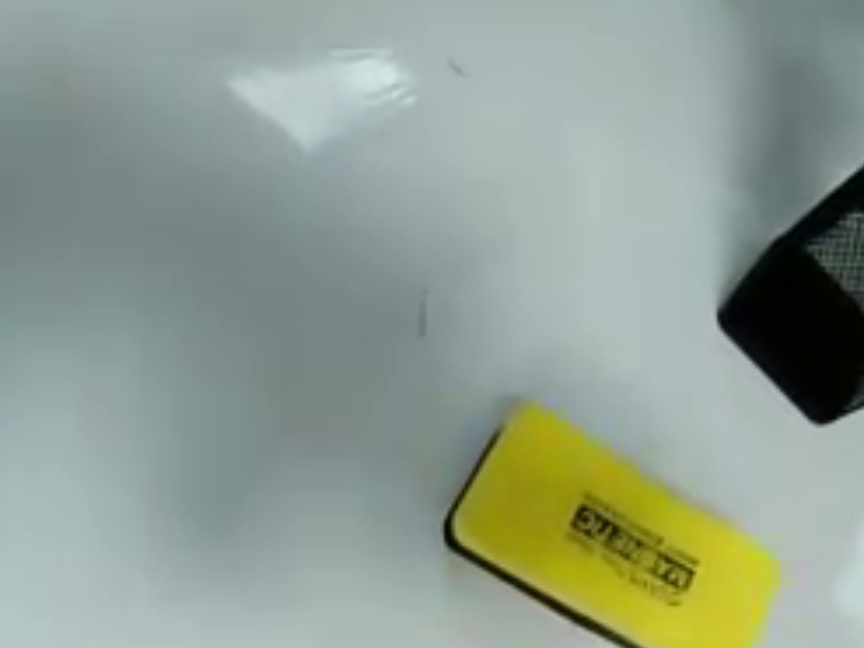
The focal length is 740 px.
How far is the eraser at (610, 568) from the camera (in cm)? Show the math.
Physical size ≈ 5.1 cm
Endpoints: (578, 622), (662, 485)
Apparent size = sqrt((662 - 578)^2 + (622 - 485)^2) = 161 px
Depth = focal length * physical size / apparent size = 740 * 5.1 / 161 = 23.4 cm
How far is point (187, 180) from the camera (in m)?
0.243
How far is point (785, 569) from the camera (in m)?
0.281
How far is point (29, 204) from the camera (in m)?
0.216
